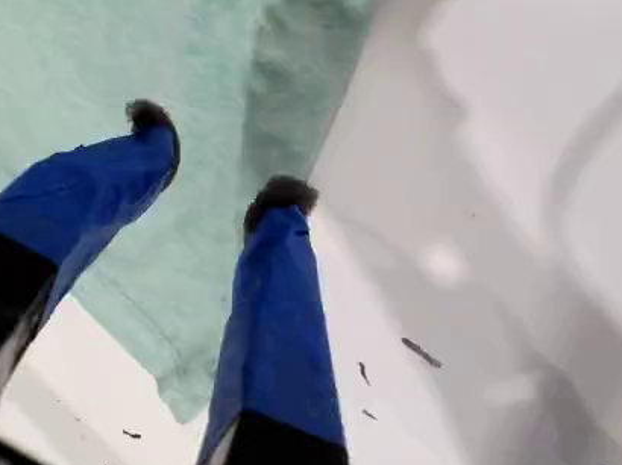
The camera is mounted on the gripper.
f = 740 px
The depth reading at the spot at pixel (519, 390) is 23.3 cm.
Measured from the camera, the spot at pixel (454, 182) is 21.7 cm away.
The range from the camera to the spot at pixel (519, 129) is 20.3 cm.
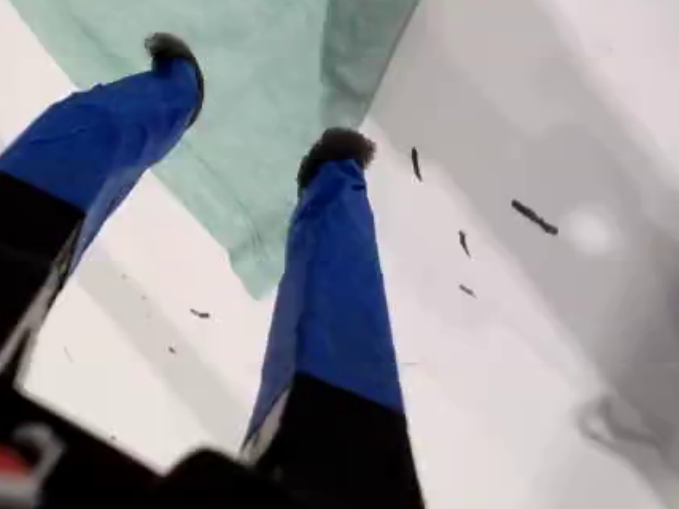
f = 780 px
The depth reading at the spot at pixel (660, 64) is 17.6 cm.
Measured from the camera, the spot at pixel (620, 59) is 18.0 cm away.
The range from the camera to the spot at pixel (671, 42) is 17.3 cm.
